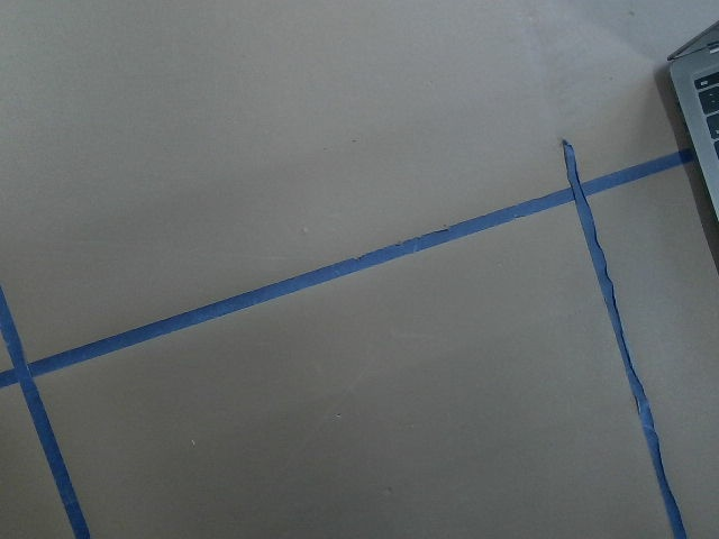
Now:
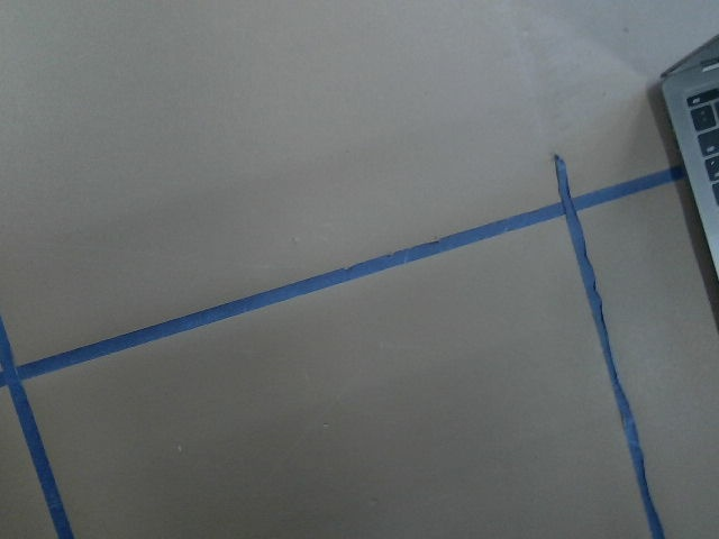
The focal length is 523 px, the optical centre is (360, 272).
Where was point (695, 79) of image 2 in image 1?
[703, 61]
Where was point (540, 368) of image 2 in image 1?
[553, 355]
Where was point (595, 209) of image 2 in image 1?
[605, 194]
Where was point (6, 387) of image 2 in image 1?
[17, 384]
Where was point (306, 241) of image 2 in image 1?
[315, 232]
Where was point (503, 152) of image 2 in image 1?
[511, 138]
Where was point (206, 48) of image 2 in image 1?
[210, 40]
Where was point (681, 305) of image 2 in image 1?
[693, 289]
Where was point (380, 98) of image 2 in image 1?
[386, 86]
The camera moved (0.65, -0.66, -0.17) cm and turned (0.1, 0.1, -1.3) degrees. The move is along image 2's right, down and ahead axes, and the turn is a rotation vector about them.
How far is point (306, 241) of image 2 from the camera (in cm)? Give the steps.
Match in image 1: (315, 232)
Lens distortion: small
Without the rotation = (315, 232) rotated by (-0.1, -0.1, 1.3) degrees = (315, 232)
Disparity in x = 315 - 306 = 9 px, too small to triangulate
Depth by eye: about 37.0 cm
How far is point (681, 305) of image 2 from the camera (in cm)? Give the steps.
Match in image 1: (693, 289)
Lens distortion: small
Without the rotation = (693, 289) rotated by (-0.1, -0.1, 1.3) degrees = (691, 297)
Disparity in x = 691 - 681 = 10 px
Pixels from centre = 691 - 360 = 331 px
Depth = (focal length * move right - pixels from centre * move ahead) / disparity = (523 * 0.65 - 331 * (-0.17)) / 10 = (339.95 - (-56.27)) / 10 = 396.22 / 10 = 39.6 cm
